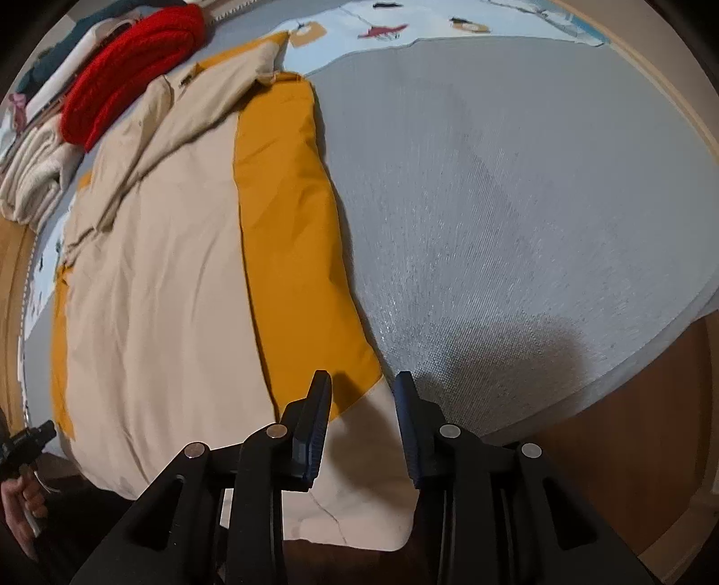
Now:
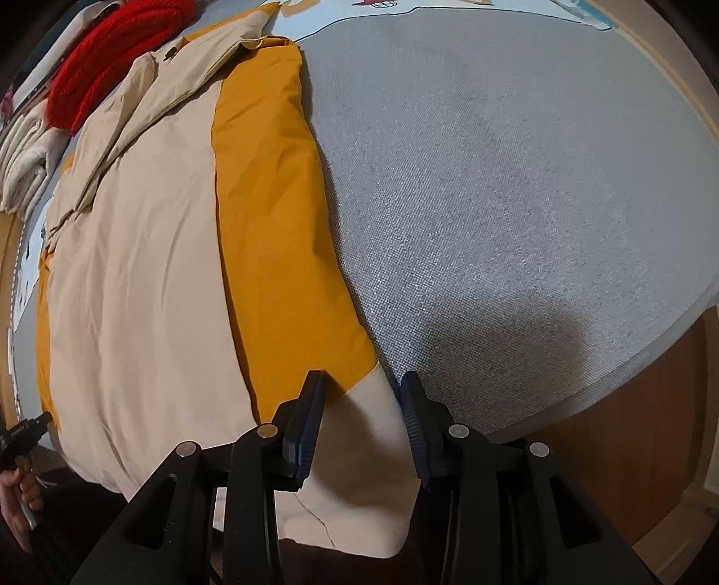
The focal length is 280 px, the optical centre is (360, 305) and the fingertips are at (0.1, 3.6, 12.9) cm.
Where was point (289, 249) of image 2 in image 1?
[308, 278]
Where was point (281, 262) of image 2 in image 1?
[303, 289]
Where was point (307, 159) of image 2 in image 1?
[324, 198]
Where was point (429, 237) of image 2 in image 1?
[430, 266]
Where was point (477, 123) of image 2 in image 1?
[472, 159]
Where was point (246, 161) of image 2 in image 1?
[268, 197]
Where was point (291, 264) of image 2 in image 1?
[309, 290]
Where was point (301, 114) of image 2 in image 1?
[317, 154]
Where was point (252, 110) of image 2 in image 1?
[271, 148]
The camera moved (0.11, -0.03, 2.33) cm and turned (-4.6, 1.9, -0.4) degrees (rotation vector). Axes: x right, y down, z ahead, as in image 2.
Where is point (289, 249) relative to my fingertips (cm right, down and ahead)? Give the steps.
In image 1: (308, 278)
Lens distortion: too large to triangulate
Depth by eye ≈ 13.5 cm
Right of the camera ≈ -3.6 cm
Down from the camera ≈ -2.8 cm
Offset = (right, down, depth) − fingertips = (-3.6, -2.8, 13.5) − (0.1, 3.6, 12.9) = (-3.7, -6.4, 0.6) cm
Would closing now pinch that exact spot? no
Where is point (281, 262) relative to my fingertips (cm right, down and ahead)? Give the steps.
In image 1: (303, 289)
Lens distortion: too large to triangulate
Depth by eye ≈ 13.6 cm
Right of the camera ≈ -4.0 cm
Down from the camera ≈ -2.2 cm
Offset = (right, down, depth) − fingertips = (-4.0, -2.2, 13.6) − (0.1, 3.6, 12.9) = (-4.1, -5.8, 0.7) cm
Would closing now pinch that exact spot? no
